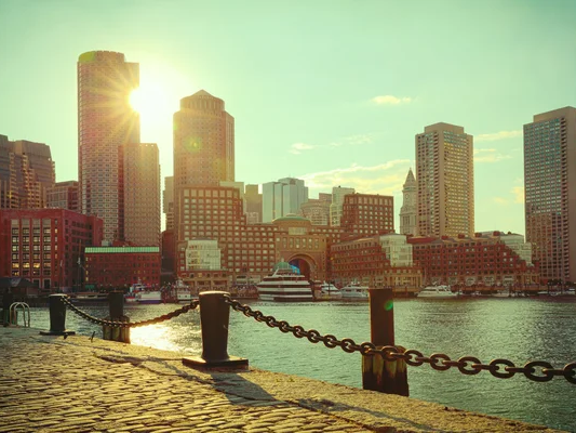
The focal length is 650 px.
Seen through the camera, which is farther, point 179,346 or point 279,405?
point 179,346

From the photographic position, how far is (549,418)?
2162 centimetres

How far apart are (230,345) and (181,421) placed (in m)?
38.5

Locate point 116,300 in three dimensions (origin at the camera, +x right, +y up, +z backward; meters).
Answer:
(-5.78, -2.82, -21.76)

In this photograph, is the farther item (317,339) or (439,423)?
(317,339)

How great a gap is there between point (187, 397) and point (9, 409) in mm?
2253

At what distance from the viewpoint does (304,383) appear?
10092 mm

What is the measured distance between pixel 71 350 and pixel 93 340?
9.16ft

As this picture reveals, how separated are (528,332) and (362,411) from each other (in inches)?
2098

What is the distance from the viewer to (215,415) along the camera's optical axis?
7.65 m

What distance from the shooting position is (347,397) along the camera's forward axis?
28.8 feet

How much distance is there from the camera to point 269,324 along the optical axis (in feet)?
39.2

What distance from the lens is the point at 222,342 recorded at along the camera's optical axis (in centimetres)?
1181

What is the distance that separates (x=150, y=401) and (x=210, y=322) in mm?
3314

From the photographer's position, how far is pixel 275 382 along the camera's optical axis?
10.1 metres

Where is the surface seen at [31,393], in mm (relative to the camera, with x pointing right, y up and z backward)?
(-3726, -2573, -9418)

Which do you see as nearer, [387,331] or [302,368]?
[387,331]

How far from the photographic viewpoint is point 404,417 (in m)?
7.51

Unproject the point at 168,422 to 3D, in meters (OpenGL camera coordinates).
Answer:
(-1.35, -2.32, -7.29)

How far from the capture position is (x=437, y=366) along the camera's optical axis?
329 inches

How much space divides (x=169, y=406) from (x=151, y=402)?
46cm

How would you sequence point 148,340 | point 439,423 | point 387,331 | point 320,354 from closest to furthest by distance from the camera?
point 439,423 < point 387,331 < point 320,354 < point 148,340

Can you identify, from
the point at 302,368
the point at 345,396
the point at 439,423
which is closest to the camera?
the point at 439,423
